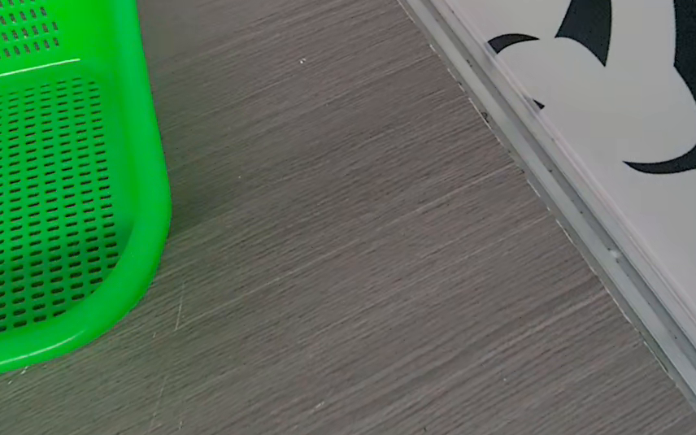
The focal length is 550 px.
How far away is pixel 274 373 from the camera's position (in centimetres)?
31.9

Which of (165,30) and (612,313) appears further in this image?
(165,30)

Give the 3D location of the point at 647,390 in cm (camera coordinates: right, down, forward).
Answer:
(16.1, 8.7, 33.7)

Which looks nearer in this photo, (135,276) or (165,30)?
(135,276)

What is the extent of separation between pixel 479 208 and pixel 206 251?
17.9cm

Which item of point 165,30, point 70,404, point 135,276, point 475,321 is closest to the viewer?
point 135,276

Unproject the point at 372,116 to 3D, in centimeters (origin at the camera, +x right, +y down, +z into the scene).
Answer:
(1.5, -6.9, 39.4)

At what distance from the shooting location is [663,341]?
0.36 metres

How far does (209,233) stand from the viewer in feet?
1.15

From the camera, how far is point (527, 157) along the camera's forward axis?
401 millimetres

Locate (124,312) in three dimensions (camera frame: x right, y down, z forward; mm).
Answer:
(-98, 38, 231)

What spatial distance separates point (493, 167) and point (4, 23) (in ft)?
1.18

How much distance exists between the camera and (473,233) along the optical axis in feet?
1.20

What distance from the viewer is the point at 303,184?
0.37 metres

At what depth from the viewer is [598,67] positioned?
1.262 feet

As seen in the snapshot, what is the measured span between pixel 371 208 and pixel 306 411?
12.4 centimetres

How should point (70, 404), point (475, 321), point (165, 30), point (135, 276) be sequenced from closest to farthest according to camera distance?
point (135, 276) < point (70, 404) < point (475, 321) < point (165, 30)

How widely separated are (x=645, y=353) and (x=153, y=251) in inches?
11.01

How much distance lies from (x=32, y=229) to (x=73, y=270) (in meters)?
0.04

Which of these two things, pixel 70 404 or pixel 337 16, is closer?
pixel 70 404

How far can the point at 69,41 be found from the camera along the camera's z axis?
37.7 cm

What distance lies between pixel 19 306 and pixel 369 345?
211mm

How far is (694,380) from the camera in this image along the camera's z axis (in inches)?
14.12
